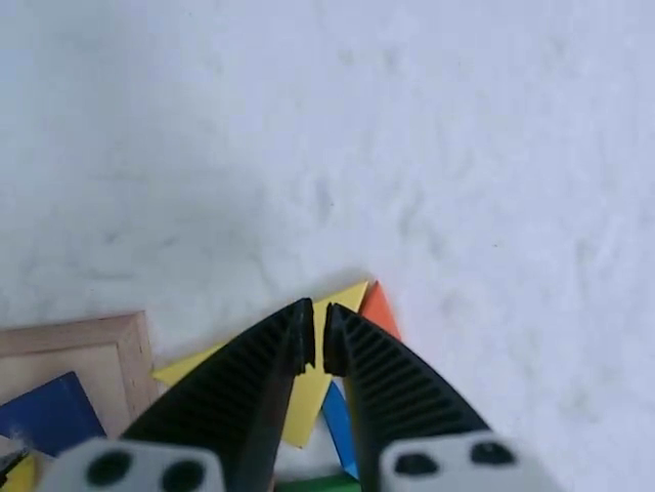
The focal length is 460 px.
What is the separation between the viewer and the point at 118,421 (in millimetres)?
199

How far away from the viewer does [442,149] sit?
0.174m

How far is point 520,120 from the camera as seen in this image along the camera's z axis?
6.67 inches

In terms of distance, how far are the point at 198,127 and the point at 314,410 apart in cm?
12.1

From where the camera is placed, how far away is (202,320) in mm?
193

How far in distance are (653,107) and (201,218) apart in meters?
0.172

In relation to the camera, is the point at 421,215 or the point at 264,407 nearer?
the point at 264,407

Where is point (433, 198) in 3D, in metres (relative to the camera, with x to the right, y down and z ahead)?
(0.042, -0.015, 0.176)

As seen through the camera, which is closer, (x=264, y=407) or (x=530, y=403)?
(x=264, y=407)

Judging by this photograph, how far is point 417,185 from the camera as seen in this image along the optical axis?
17.6cm

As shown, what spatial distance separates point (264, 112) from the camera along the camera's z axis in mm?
181

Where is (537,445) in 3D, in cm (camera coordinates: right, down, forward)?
(8.4, 8.0, 18.1)

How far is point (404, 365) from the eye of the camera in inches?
4.09

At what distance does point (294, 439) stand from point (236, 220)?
0.090 metres

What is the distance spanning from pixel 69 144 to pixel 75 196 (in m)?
0.021

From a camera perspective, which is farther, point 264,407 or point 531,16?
point 531,16

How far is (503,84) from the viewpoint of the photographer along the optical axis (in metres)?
0.169

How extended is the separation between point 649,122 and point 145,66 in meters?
0.188

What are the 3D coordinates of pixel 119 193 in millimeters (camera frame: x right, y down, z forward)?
(-83, -19, 191)

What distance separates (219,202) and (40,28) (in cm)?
10.1

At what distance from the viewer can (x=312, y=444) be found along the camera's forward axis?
0.632 ft
